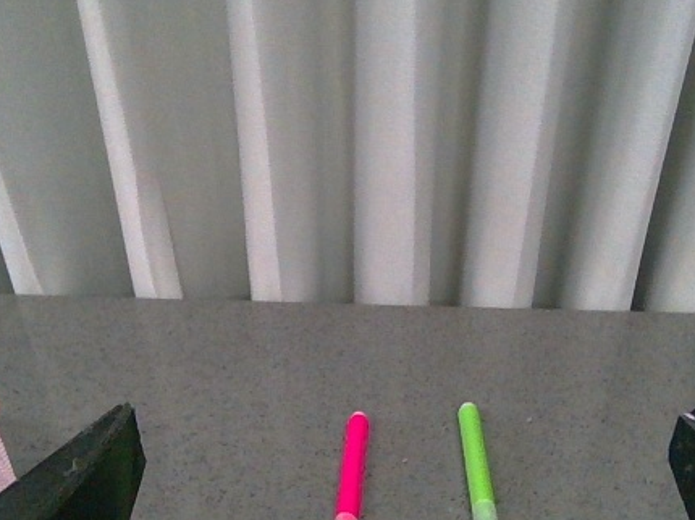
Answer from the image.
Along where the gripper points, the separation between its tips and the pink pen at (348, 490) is 221 millimeters.
